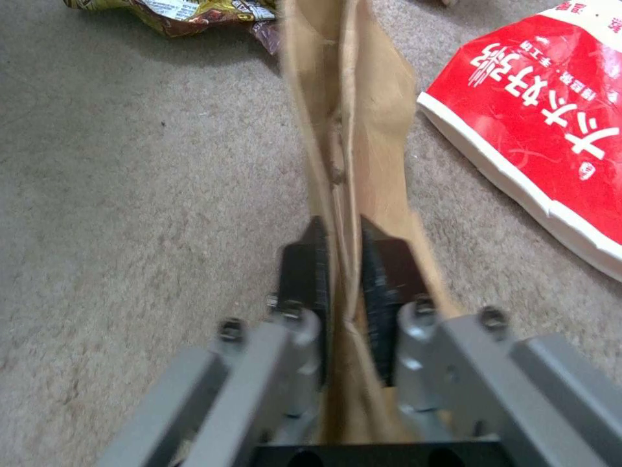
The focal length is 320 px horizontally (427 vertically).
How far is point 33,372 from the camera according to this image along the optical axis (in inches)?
5.72

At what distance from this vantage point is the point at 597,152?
7.45 inches

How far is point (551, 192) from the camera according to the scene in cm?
19.3

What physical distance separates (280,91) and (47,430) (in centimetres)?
20.8

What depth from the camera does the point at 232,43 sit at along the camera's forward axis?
0.265m

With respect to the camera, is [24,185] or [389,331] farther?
[24,185]

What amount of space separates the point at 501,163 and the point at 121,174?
0.809 feet

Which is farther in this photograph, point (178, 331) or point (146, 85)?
point (146, 85)

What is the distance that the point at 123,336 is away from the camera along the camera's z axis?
0.159 metres

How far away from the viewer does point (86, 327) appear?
0.158 metres

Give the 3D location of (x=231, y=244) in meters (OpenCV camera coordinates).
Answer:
(-0.048, 0.005, 0.191)

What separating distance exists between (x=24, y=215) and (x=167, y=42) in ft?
0.471

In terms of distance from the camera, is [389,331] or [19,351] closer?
[389,331]

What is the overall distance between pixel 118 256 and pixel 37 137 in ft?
0.301

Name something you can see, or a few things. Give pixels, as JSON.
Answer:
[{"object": "dark wrapper", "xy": [188, 10]}]

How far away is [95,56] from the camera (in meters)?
0.240

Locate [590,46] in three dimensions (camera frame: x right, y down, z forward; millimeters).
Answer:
(178, -89, 198)

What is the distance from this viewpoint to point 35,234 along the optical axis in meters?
0.173
